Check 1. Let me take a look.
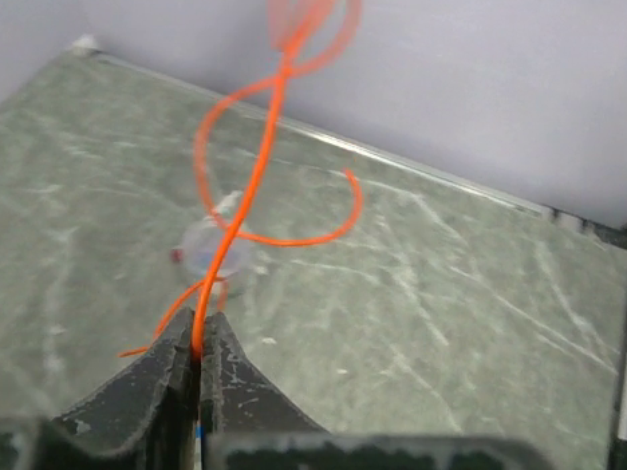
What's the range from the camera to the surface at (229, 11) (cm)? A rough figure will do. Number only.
67
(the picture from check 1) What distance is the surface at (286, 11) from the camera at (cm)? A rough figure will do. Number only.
64
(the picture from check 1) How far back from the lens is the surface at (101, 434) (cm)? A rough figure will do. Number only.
7
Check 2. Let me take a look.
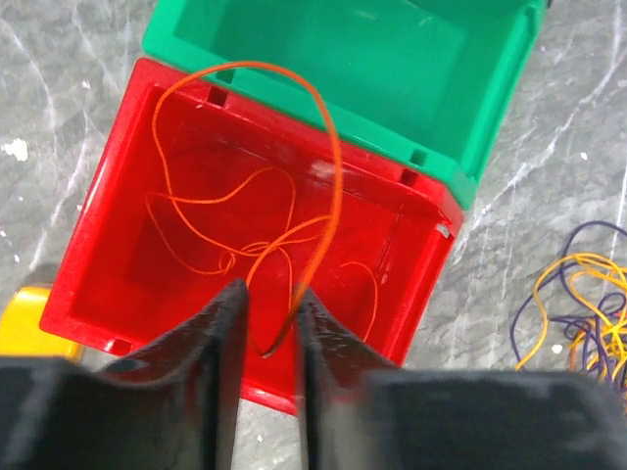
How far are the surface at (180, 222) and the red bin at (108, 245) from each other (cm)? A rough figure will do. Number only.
6
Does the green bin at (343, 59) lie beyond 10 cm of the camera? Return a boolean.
true
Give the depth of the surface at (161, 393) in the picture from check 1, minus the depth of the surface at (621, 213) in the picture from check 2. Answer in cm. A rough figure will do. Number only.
-21
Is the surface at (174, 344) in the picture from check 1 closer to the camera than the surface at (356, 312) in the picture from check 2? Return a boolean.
true
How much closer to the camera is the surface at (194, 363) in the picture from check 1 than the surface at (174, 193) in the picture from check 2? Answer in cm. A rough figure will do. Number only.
13
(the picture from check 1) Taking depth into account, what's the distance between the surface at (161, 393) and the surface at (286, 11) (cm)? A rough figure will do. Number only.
62
